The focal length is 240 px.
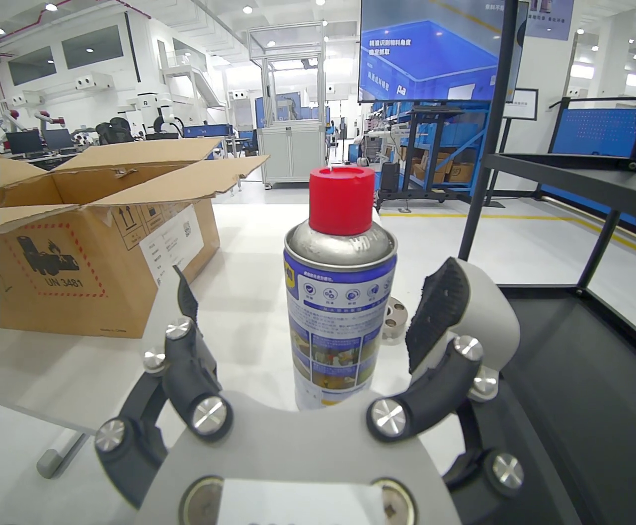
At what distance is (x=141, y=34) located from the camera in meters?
4.19

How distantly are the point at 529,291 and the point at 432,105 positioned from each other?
2367mm

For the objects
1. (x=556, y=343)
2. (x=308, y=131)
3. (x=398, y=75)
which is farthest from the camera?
(x=308, y=131)

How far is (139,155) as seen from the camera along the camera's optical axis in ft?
1.39

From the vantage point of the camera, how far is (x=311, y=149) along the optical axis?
346.5 cm

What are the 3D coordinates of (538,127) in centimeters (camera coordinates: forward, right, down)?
(241.4, 268.5, -150.1)

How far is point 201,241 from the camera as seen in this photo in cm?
39.5

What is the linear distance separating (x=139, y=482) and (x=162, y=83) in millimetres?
6447

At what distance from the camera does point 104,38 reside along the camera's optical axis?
4.17 meters

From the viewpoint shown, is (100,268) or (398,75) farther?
(398,75)

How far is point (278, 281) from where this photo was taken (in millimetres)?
363

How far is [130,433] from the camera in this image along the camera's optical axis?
6.2 centimetres

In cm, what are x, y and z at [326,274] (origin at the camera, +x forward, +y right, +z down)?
(11.3, 1.0, 0.8)

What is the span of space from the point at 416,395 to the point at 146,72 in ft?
21.59

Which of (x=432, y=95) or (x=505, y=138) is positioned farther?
(x=505, y=138)

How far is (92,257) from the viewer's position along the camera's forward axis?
219mm

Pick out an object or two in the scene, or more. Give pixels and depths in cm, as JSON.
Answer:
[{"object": "can", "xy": [340, 292], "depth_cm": 11.5}, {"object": "box", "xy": [100, 249], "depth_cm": 21.5}]

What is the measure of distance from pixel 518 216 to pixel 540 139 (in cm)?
106.8
